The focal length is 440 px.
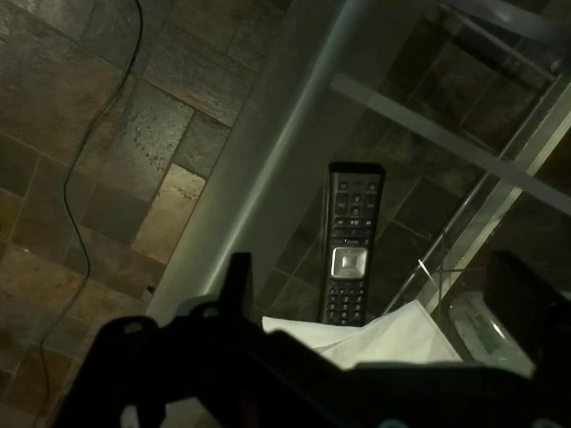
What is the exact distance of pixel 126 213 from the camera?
48.46 inches

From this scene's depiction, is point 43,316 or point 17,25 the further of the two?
point 43,316

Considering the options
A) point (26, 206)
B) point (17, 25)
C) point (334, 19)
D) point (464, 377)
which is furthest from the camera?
point (26, 206)

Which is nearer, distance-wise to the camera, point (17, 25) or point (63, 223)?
point (17, 25)

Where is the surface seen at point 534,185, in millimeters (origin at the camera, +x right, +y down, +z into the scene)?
(250, -29, 437)

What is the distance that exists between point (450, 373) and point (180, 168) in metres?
1.14

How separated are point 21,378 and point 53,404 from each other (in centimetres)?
14.2

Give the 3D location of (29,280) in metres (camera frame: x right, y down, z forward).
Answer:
(-0.768, 0.201, 1.315)

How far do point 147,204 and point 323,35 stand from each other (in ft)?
3.13

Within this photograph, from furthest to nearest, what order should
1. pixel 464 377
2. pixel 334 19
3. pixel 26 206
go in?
pixel 26 206 > pixel 334 19 > pixel 464 377

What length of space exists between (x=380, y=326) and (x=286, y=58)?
0.28m

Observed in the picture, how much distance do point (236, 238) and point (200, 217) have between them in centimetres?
4.1

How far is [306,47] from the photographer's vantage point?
0.38 meters

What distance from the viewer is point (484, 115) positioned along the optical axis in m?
1.11

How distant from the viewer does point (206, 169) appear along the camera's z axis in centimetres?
118.3

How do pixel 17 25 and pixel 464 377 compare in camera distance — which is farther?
pixel 17 25

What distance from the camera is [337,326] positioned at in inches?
17.51

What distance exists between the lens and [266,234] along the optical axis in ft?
1.45

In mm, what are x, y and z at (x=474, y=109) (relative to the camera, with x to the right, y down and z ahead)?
(484, -267, 1113)

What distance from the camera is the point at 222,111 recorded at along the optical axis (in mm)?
1123

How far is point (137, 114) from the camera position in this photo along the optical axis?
1.12 m

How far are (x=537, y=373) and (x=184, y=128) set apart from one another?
3.704 ft

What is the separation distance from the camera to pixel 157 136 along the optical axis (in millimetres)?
1146
